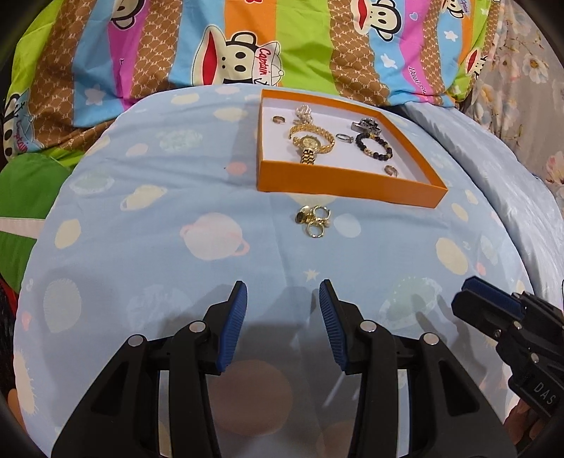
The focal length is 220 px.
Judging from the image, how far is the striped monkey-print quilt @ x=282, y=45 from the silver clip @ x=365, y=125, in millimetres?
313 millimetres

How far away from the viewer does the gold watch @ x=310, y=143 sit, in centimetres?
21.7 centimetres

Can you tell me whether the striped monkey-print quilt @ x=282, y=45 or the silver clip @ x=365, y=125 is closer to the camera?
the silver clip

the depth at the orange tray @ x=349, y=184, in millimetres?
179 millimetres

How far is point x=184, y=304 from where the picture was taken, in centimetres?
11.7 centimetres

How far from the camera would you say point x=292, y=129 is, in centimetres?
25.0 centimetres

